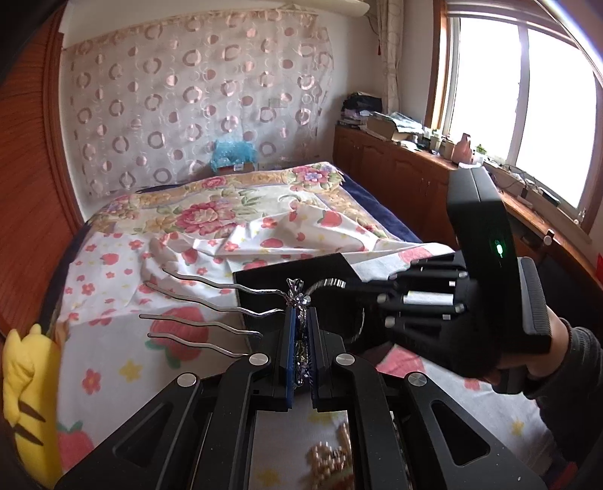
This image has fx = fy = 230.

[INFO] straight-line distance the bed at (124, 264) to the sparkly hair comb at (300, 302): 81.8 cm
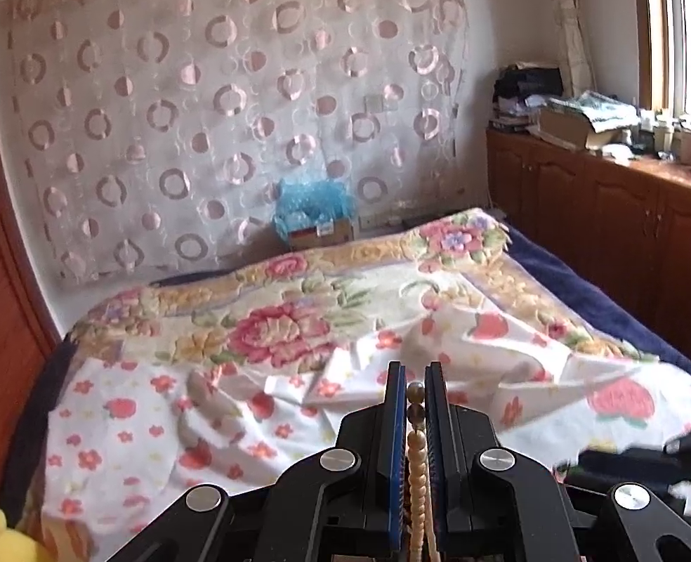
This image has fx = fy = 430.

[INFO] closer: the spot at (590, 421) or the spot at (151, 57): The spot at (590, 421)
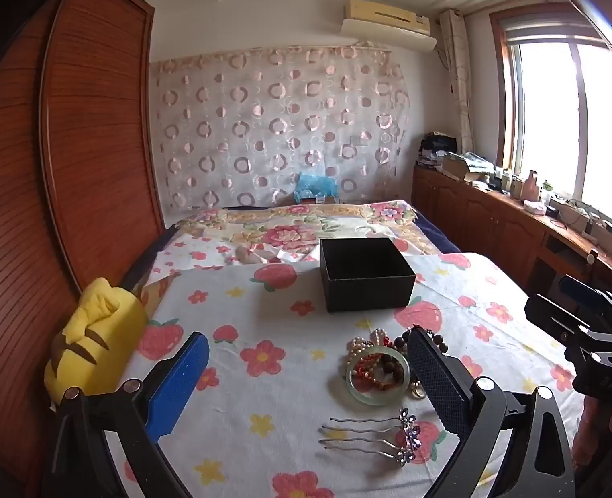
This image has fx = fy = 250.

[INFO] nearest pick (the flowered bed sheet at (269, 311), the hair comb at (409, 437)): The hair comb
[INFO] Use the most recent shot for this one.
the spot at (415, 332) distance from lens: 9.8 cm
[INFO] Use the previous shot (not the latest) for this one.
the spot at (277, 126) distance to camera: 192.8 cm
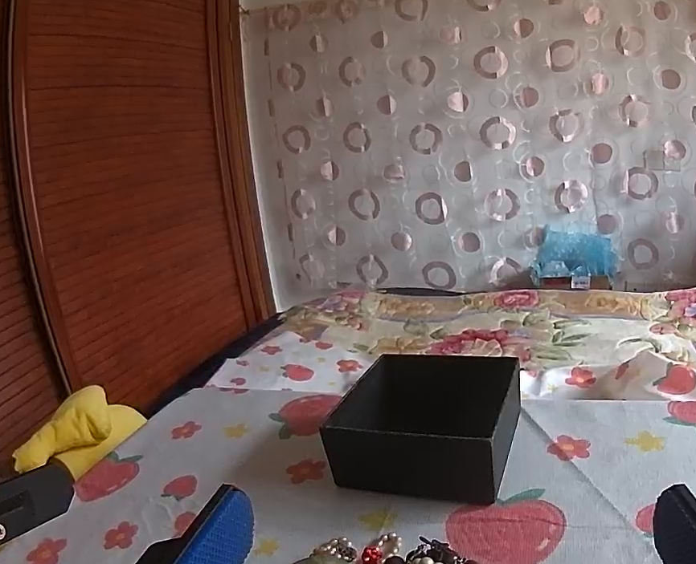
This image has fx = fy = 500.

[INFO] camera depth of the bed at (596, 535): 25.3 cm
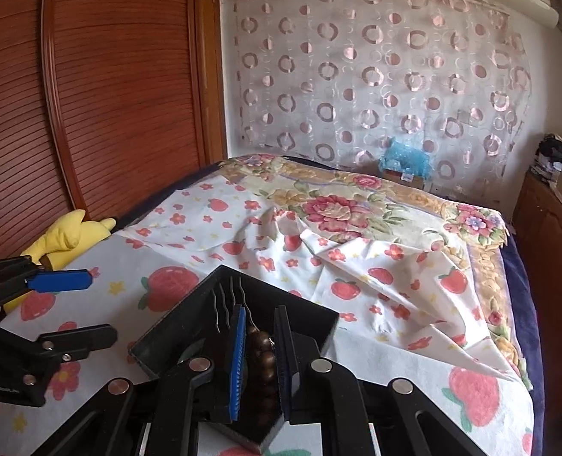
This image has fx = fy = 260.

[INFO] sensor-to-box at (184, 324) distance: 22.0 cm
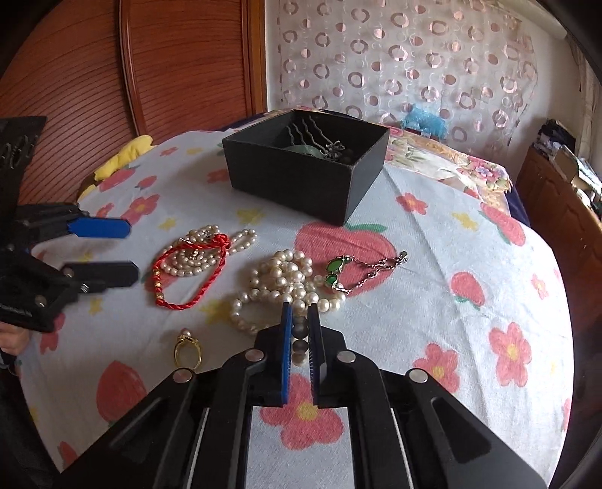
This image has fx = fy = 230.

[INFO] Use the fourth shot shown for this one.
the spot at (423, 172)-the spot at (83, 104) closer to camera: The spot at (83, 104)
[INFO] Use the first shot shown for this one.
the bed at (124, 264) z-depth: 65.2 cm
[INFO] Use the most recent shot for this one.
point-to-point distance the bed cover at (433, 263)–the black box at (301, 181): 12.5 cm
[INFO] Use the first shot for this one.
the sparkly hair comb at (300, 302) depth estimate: 12.9 cm
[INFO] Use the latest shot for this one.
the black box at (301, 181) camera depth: 17.8 cm
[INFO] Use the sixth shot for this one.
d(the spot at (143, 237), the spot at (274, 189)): 13.6 cm
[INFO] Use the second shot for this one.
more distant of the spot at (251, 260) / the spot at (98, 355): The spot at (251, 260)
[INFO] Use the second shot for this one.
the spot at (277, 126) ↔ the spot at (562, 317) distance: 152.6 cm
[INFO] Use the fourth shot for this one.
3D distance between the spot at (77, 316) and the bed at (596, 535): 103.2 cm
